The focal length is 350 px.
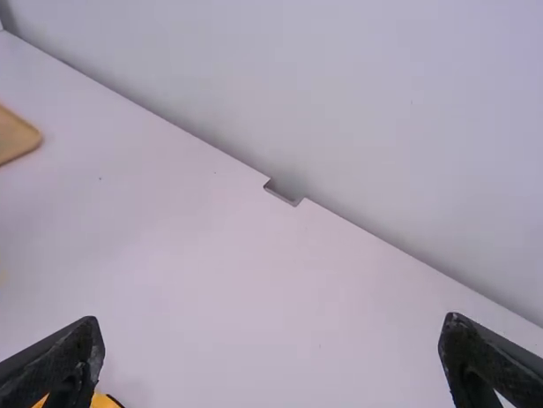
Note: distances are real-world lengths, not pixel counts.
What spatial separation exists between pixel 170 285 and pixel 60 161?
283mm

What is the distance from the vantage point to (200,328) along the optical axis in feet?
1.279

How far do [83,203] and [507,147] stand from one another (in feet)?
1.782

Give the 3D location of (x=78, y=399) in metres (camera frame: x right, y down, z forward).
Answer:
(-0.047, 0.048, 0.083)

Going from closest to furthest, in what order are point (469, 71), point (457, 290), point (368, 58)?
point (469, 71) → point (368, 58) → point (457, 290)

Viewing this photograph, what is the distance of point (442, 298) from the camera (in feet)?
1.570

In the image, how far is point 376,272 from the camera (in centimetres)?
49.0

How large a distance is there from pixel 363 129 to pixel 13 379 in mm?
466

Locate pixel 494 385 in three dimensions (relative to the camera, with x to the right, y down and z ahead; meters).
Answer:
(0.047, 0.038, 0.072)

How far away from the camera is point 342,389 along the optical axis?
37.1 cm

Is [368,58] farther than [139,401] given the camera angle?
Yes

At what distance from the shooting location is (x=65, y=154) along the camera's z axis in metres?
0.540

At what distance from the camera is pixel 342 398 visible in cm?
36.5

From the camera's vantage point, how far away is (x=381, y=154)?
48.0cm

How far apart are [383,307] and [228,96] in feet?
1.302

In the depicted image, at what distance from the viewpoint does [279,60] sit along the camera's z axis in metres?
0.486

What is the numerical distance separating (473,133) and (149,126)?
51.1 cm

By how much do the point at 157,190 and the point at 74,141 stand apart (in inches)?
6.94

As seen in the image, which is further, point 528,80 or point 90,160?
point 90,160

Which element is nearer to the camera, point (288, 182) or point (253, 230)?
point (253, 230)

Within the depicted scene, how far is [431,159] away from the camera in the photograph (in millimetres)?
446

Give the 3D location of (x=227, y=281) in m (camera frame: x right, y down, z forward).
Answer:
(-0.055, 0.098, 0.438)

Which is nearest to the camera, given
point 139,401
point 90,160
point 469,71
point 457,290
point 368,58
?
point 139,401
